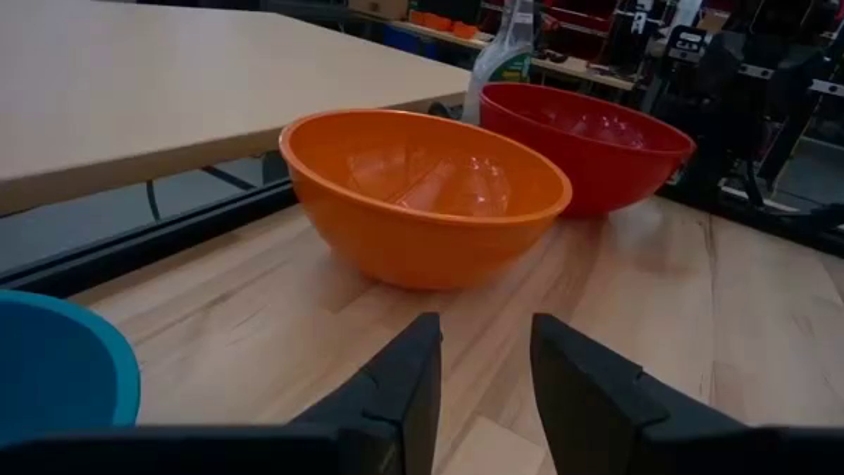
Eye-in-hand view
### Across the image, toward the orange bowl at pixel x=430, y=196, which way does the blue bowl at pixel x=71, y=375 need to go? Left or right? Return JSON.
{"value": "right"}

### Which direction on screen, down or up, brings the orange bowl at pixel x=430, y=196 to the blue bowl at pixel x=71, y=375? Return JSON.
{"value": "down"}

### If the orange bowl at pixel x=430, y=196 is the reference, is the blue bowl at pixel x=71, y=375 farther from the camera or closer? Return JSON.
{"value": "closer"}

